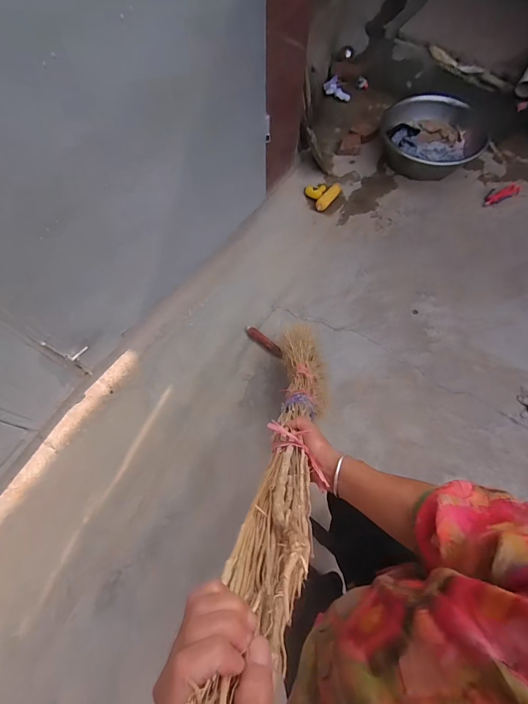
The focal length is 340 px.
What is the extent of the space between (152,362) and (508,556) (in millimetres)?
1392

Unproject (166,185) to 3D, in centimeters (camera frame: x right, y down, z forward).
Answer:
(-33.6, -57.1, 120.0)

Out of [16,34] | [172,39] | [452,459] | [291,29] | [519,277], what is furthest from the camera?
[519,277]

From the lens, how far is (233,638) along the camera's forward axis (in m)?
0.211

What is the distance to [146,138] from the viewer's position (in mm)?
1061

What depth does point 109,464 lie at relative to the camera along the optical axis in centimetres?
137.8

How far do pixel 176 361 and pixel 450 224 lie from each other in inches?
63.18

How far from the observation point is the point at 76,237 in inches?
39.02

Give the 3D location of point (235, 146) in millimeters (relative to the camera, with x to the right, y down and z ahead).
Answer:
(-110, -790, 1353)

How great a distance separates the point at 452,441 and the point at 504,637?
4.736ft

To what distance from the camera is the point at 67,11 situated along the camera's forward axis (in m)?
0.749

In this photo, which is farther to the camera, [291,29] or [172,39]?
[291,29]

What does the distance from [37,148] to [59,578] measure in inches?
53.37

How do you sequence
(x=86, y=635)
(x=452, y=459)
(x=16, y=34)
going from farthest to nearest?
(x=452, y=459), (x=86, y=635), (x=16, y=34)

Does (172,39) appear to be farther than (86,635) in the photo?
No

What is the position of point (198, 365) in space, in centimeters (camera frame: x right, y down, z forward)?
(-28.8, 6.3, 149.2)

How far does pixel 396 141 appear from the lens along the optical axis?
2.041 m

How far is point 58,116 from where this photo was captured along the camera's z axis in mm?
823

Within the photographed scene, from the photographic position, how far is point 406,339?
1599mm

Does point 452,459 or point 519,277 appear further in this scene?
point 519,277

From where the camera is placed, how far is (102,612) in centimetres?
117.1

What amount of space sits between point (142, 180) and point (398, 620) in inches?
49.03

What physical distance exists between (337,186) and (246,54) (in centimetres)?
95.2
